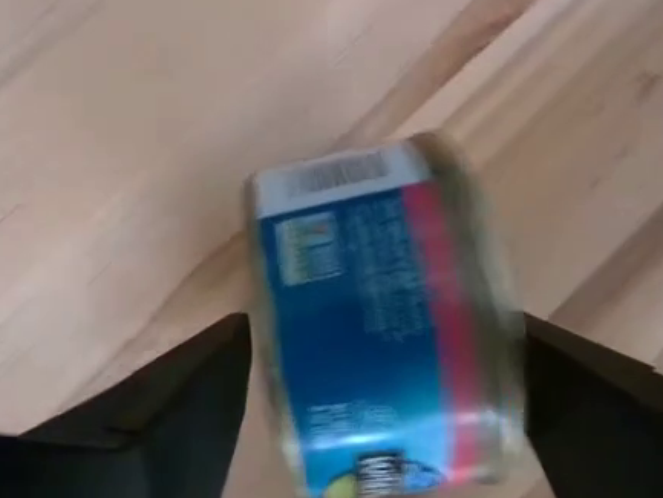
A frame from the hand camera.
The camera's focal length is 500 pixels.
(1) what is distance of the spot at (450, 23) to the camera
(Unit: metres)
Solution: 0.169m
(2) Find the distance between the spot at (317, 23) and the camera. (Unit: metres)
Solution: 0.161m
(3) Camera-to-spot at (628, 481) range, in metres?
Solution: 0.067m
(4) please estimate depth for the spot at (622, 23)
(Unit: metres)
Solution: 0.180m
